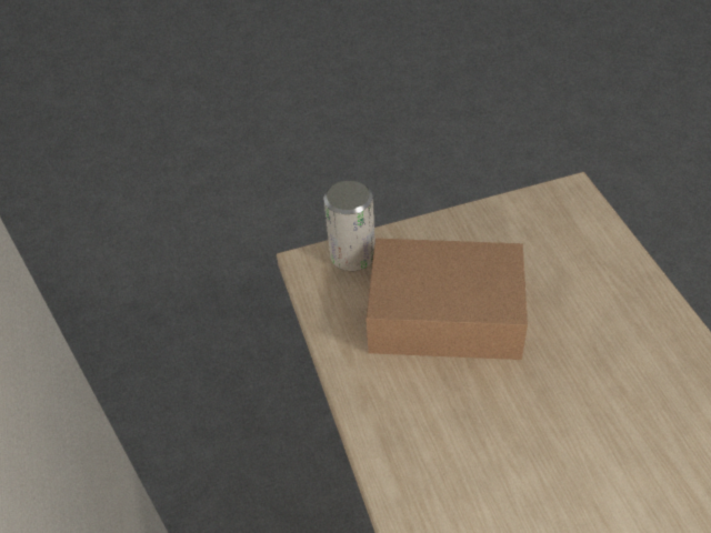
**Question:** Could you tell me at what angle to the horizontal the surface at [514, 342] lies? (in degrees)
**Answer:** around 90 deg

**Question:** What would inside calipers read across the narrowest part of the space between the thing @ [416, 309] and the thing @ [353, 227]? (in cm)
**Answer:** around 1.7 centimetres

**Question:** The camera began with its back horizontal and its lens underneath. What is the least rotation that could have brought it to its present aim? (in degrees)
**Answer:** around 42 deg

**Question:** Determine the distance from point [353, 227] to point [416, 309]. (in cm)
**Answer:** around 15.4 centimetres

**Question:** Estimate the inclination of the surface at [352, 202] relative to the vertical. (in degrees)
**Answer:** around 89 deg

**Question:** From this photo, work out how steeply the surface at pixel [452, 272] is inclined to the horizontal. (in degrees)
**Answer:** around 0 deg

